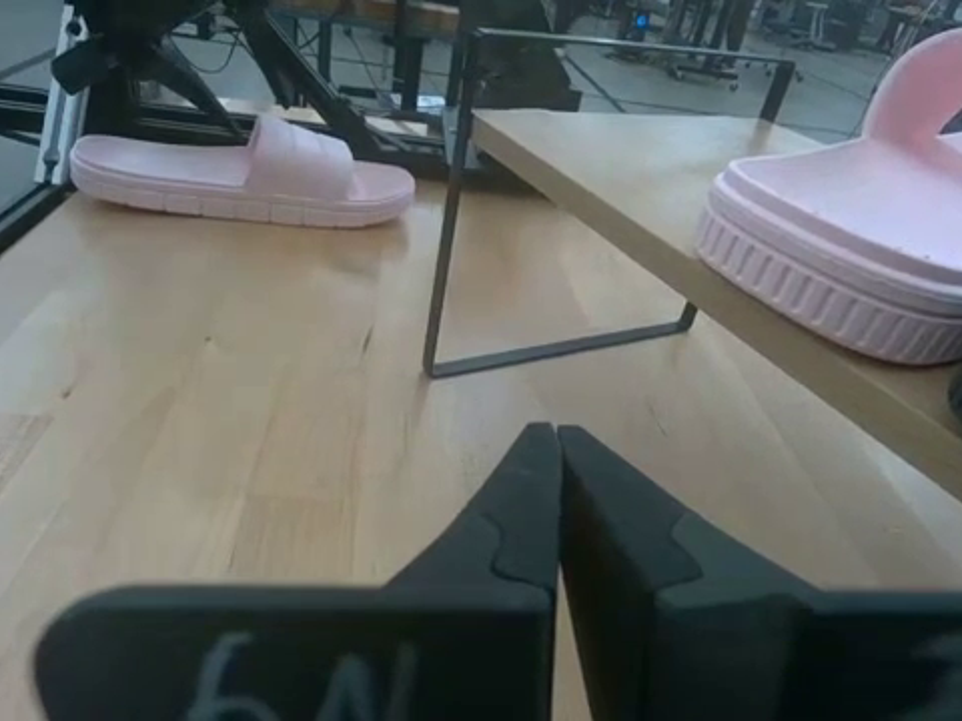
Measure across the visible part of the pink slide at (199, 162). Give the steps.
Real size ≈ 24.7 cm
Endpoints: (73, 151), (414, 182)
Size in pixels = √((414 - 73)² + (182 - 151)²) = 342 px
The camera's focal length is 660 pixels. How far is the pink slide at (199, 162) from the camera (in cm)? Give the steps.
Depth = focal length · real size / size in pixels = 660 · 24.7 / 342 = 47.7 cm
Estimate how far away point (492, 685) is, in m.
0.04
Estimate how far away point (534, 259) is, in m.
0.51
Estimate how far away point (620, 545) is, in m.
0.07
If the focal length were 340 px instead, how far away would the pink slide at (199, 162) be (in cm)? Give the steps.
Depth = focal length · real size / size in pixels = 340 · 24.7 / 342 = 24.6 cm
